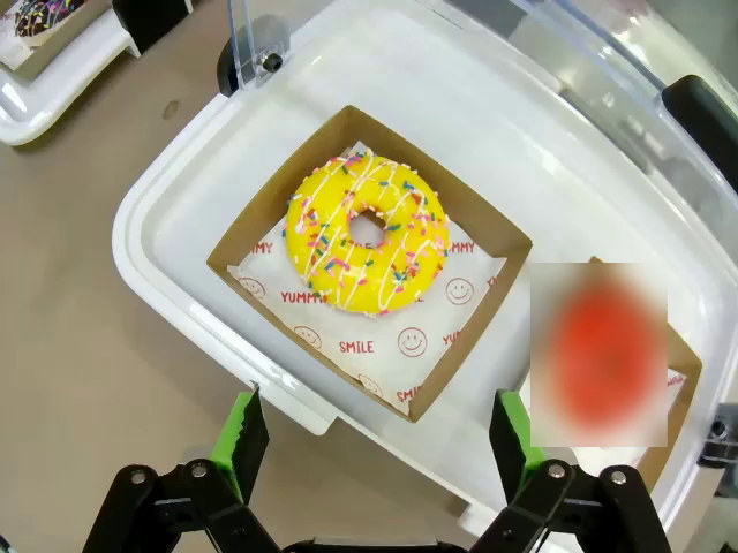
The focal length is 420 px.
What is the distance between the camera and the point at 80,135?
0.245 m

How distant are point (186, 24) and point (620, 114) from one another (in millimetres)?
357

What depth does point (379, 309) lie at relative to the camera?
22.1cm

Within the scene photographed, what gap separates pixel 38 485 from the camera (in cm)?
20.3

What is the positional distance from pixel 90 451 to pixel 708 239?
0.522 m

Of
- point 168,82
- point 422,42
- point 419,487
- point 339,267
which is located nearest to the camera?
point 339,267

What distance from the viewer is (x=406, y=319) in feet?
0.813

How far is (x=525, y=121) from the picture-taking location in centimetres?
28.6

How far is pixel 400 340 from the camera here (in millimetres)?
245

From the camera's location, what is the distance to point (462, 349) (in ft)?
0.747

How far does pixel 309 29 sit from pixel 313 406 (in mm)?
240

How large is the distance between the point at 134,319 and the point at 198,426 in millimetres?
78

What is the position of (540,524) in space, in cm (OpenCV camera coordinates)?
(3.5, 4.9, 7.1)

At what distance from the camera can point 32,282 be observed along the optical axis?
225 mm

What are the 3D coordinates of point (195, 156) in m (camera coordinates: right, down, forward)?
(-0.106, -0.078, 0.229)

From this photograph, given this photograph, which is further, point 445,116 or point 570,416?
point 445,116

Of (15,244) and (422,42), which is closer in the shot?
(15,244)
